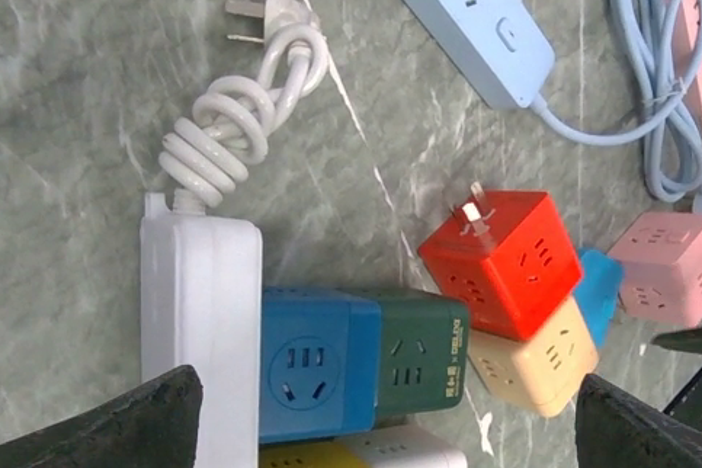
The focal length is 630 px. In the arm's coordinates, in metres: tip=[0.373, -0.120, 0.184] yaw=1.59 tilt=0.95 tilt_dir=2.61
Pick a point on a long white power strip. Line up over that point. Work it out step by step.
Long white power strip: at (199, 247)
Going straight down, the gripper lands at: (244, 331)
Offset right in the picture ≈ -0.014 m
Offset up in the picture ≈ 0.029 m
Picture right, in the arm's axes = (cos(yaw), sin(yaw)) = (cos(1.59), sin(1.59)) = (-0.019, 1.000)
Picture up, in the arm's axes = (-sin(yaw), cos(yaw)) = (-1.000, -0.019)
Move = offset right × picture right + offset up × picture up = -0.014 × (-0.019, 1.000) + 0.029 × (-1.000, -0.019) = (-0.029, -0.015) m
New position = tip + move = (0.373, -0.120) + (-0.029, -0.015) = (0.344, -0.135) m
Distance to move = √((-0.029)² + (-0.015)²) = 0.033 m
Lined up before moving (within 0.02 m)? 0.033 ≥ 0.02, so no
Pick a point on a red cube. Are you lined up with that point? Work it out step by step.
Red cube: at (499, 255)
Going straight down, the gripper lands at: (244, 331)
Offset right in the picture ≈ 0.145 m
Offset up in the picture ≈ 0.024 m
Picture right, in the arm's axes = (cos(yaw), sin(yaw)) = (cos(1.59), sin(1.59)) = (-0.019, 1.000)
Picture up, in the arm's axes = (-sin(yaw), cos(yaw)) = (-1.000, -0.019)
Move = offset right × picture right + offset up × picture up = 0.145 × (-0.019, 1.000) + 0.024 × (-1.000, -0.019) = (-0.027, 0.145) m
New position = tip + move = (0.373, -0.120) + (-0.027, 0.145) = (0.346, 0.025) m
Distance to move = √((-0.027)² + 0.145²) = 0.147 m
Lined up (within 0.02 m)? 0.147 ≥ 0.02, so no
